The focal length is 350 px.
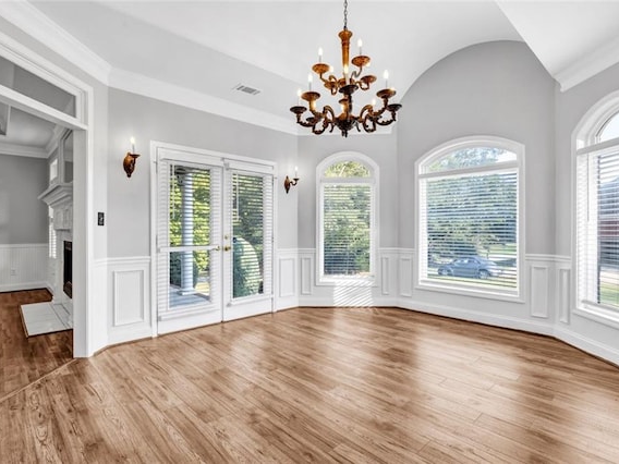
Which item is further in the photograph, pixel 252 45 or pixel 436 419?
pixel 252 45

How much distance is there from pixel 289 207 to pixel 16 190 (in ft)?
19.8

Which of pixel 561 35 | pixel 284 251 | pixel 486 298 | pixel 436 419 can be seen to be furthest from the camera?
pixel 284 251

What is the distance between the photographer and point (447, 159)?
16.6ft

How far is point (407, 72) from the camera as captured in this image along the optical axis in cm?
490

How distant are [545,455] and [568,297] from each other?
2.57 m

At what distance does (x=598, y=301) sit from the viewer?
3.61m

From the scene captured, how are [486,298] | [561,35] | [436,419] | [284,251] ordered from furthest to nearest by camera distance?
[284,251] > [486,298] > [561,35] > [436,419]

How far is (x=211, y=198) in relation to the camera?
15.1 feet

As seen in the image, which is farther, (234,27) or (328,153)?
(328,153)

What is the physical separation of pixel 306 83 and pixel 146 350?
365 cm

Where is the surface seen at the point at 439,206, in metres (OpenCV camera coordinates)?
(1.94, -0.38, 5.17)

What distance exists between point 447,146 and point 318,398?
3900mm

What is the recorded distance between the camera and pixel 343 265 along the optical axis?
5.69 meters

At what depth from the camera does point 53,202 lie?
5854 mm

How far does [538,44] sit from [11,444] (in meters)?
5.26

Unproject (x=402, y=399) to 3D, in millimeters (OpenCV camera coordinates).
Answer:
(691, 1241, 2569)

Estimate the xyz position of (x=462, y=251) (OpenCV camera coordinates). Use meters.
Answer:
(2.18, 0.27, 4.94)

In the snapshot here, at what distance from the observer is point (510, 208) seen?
451 centimetres

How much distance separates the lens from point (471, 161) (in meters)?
4.82

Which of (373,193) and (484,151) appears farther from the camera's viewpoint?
(373,193)

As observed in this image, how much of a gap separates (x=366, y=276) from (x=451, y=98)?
2923mm

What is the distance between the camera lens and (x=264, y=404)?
250 centimetres
